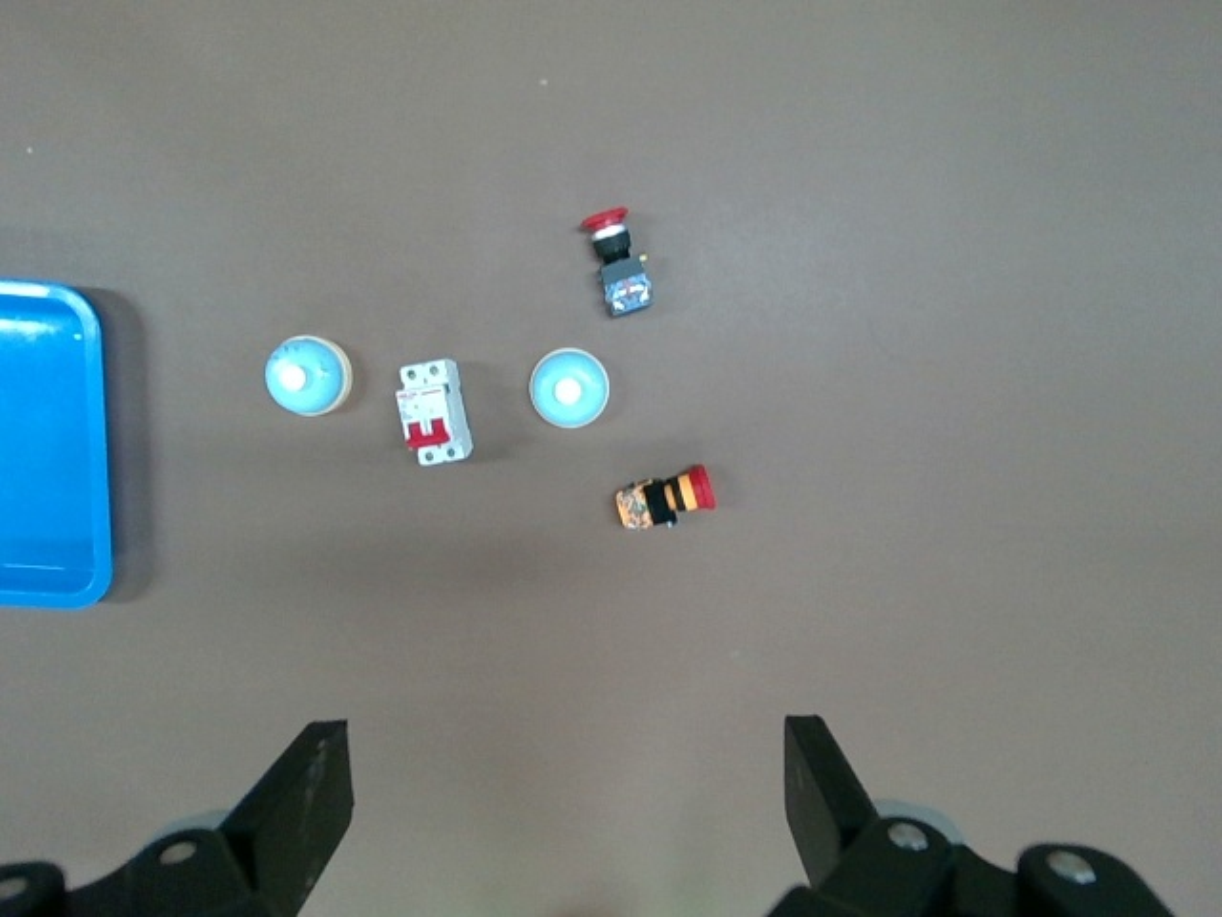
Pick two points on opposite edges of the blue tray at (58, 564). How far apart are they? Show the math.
Actual span ≈ 26.1 cm
Edges: (56, 285), (56, 608)
Apparent span = 608 − 285 = 323 px
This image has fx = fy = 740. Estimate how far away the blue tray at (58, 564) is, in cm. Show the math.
Distance from the camera = focal length × actual span / apparent span = 740 × 26.1 / 323 = 59.8 cm
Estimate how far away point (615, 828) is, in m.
0.676
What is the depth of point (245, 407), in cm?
60.9
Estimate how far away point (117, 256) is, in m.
0.588
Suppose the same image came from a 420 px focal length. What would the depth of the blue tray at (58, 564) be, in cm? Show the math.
Distance from the camera = focal length × actual span / apparent span = 420 × 26.1 / 323 = 33.9 cm
